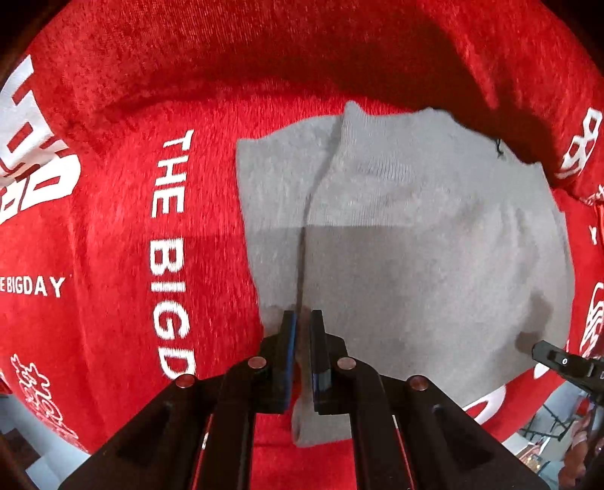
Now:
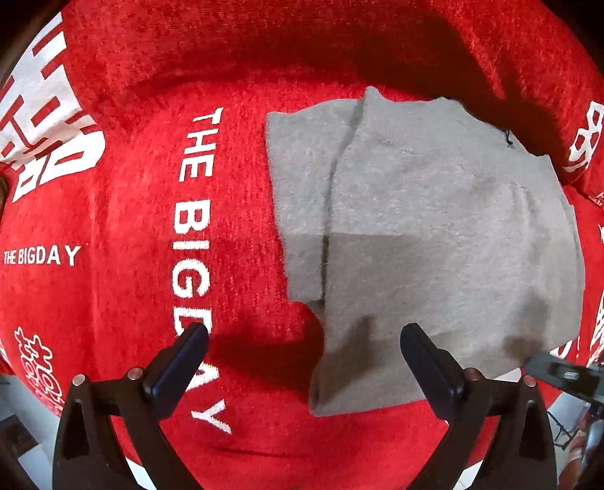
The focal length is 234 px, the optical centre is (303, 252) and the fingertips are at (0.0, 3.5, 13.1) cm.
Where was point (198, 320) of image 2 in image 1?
[182, 361]
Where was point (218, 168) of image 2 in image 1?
[190, 203]
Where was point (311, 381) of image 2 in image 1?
[292, 418]
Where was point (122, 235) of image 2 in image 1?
[102, 272]
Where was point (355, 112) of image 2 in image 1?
[334, 132]
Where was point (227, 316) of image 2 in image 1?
[209, 357]
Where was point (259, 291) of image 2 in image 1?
[237, 334]
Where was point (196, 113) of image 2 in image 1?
[167, 137]
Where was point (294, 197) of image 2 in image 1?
[267, 239]
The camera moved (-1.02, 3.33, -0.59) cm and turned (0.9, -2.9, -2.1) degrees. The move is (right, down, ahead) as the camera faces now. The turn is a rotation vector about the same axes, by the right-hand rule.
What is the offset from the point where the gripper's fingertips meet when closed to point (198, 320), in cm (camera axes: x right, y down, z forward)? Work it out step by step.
In image 1: (182, 361)
Lens distortion: too large to triangulate
Depth by eye ≈ 16.8 cm
Right of the camera ≈ -8.4 cm
Down from the camera ≈ 5.4 cm
Offset = (right, down, depth) − fingertips = (-8.4, 5.4, 16.8) − (0.0, 3.5, 13.1) = (-8.4, 1.9, 3.7) cm
Would the fingertips close on that exact spot? no
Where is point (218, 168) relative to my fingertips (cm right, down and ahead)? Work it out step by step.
In image 1: (190, 203)
Lens distortion: too large to triangulate
Depth by eye ≈ 19.3 cm
Right of the camera ≈ -7.7 cm
Down from the camera ≈ -7.7 cm
Offset = (right, down, depth) − fingertips = (-7.7, -7.7, 19.3) − (0.0, 3.5, 13.1) = (-7.7, -11.2, 6.2) cm
Would the fingertips close on that exact spot? no
